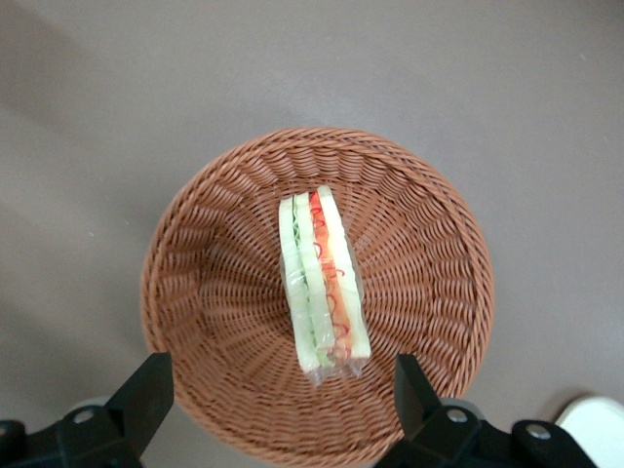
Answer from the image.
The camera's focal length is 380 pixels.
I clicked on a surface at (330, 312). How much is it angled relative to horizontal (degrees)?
37°
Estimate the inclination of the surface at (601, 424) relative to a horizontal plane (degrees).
1°
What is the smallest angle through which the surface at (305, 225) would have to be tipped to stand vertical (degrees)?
41°
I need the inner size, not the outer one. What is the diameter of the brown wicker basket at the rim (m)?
0.268 metres
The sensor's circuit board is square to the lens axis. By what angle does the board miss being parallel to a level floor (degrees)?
6°
